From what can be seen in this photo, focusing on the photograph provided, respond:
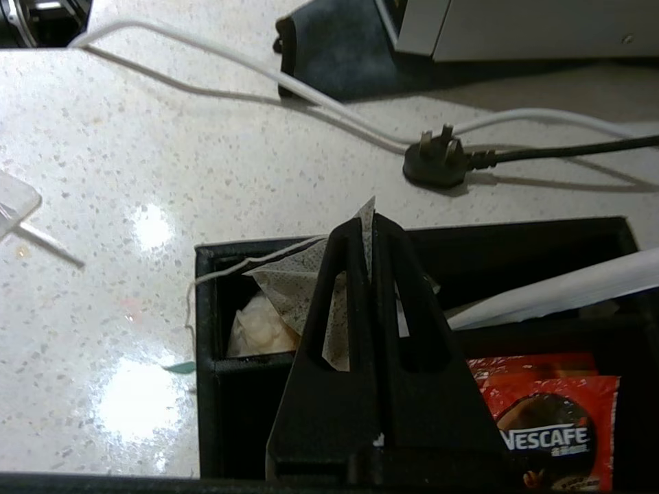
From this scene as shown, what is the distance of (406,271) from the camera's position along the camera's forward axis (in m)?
0.107

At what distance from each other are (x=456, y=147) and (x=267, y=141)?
12.0 cm

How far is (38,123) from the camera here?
0.279m

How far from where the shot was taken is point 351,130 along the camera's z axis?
0.301m

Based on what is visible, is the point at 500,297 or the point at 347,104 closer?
the point at 500,297

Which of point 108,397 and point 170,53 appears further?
point 170,53

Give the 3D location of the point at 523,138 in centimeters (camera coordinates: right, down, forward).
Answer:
(13.8, -7.7, 31.2)

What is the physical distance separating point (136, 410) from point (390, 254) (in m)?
0.153

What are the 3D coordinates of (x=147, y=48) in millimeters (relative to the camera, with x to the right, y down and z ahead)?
(-135, -147, 324)

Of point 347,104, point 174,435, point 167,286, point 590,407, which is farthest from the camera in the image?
point 347,104

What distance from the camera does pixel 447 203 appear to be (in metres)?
0.279

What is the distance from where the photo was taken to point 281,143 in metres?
0.289

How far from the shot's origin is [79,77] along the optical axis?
0.995ft

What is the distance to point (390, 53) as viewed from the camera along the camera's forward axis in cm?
31.6

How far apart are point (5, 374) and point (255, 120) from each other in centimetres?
20.1

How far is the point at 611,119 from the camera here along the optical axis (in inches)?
13.16

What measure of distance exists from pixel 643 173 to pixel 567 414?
0.232 meters

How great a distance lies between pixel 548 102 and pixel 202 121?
0.257 meters

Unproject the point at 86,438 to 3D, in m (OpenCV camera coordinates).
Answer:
(-0.107, 0.084, 0.190)

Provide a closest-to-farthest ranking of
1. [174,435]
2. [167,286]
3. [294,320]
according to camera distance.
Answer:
[294,320] < [174,435] < [167,286]

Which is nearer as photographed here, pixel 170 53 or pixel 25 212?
pixel 25 212

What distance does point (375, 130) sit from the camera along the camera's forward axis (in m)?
0.298

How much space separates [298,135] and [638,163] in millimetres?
246
